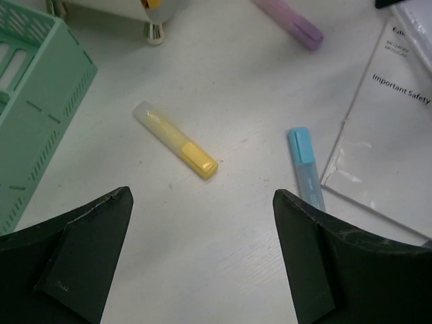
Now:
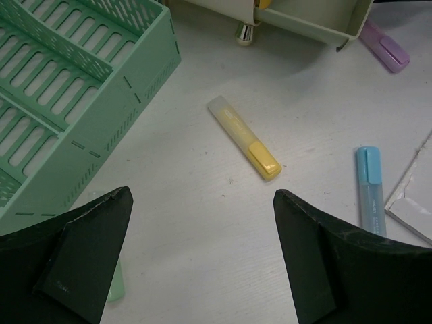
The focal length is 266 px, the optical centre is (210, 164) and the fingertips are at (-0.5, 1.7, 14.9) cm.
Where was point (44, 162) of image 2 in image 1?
out of view
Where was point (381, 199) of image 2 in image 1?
[316, 176]
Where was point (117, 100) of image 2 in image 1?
[28, 127]
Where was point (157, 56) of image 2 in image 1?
[65, 71]
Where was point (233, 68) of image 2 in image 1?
[151, 69]
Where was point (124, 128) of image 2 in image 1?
[48, 153]
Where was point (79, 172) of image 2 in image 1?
[3, 210]
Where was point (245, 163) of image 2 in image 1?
[182, 166]
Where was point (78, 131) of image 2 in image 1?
out of view
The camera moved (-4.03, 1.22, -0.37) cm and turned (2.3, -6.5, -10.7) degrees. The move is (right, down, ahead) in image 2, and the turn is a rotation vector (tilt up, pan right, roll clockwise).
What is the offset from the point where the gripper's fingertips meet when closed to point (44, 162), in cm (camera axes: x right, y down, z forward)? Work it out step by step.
Match in image 1: out of view, so can't triangulate
Depth: about 23.1 cm
Right of the camera: about -14.7 cm
Down from the camera: about -0.2 cm
Offset = (right, down, depth) - fingertips = (-14.7, -0.2, 23.1) - (-0.5, 1.7, 14.9) = (-14.2, -1.9, 8.2) cm
Would closing now pinch that exact spot? no
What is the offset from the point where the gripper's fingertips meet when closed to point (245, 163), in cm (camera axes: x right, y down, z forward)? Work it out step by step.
Match in image 1: (182, 166)
Lens distortion: small
With the camera's turn undone = (182, 166) rotated by (-2.3, 6.5, 10.7) degrees = (211, 174)
Shift in x = 211 - 245 = -34 px
Pixels from centre = 211 - 210 = 1 px
Depth = (focal length * move right - pixels from centre * move ahead) / shift = (266 * (-4.03) - 1 * (-0.37)) / (-34) = (-1071.98 - (-0.37)) / (-34) = -1071.61 / (-34) = 31.5 cm
Right of the camera = (x - centre x) * depth / focal length = (245 - 210) * 31.5 / 266 = 4.1 cm
Down from the camera = (y - centre y) * depth / focal length = (163 - 164) * 31.5 / 266 = -0.1 cm
Offset = (right, down, depth) - fingertips = (4.1, -0.1, 31.5) - (-0.5, 1.7, 14.9) = (4.6, -1.8, 16.6) cm
Would closing now pinch that exact spot? no
